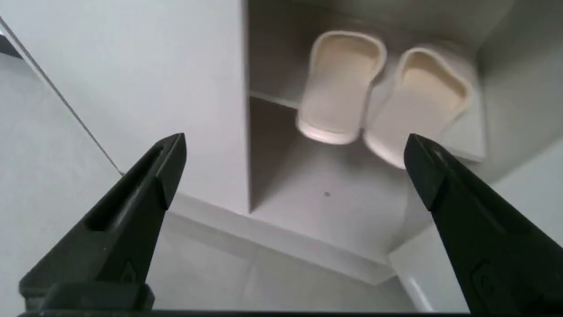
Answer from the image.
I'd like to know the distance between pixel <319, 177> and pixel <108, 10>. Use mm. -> approximately 422 millimetres
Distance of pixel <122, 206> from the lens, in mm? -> approximately 89 millimetres
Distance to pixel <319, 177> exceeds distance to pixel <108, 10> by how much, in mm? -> approximately 318 millimetres
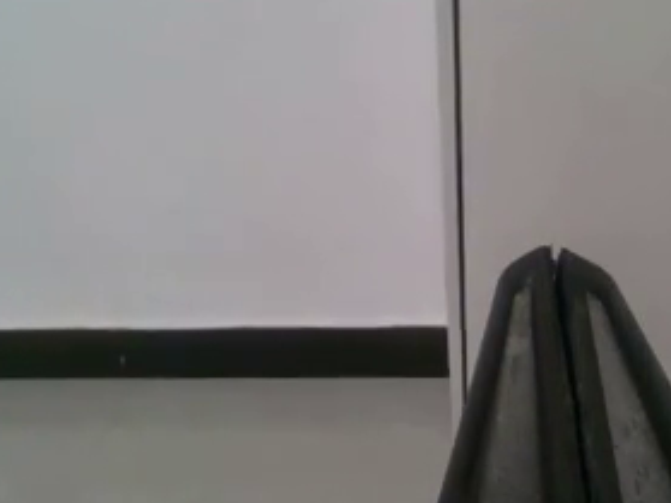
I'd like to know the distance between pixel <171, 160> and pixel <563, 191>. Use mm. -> approximately 489 millimetres
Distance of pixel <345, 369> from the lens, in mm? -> approximately 990 millimetres
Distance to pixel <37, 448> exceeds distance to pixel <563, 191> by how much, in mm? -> approximately 444 millimetres
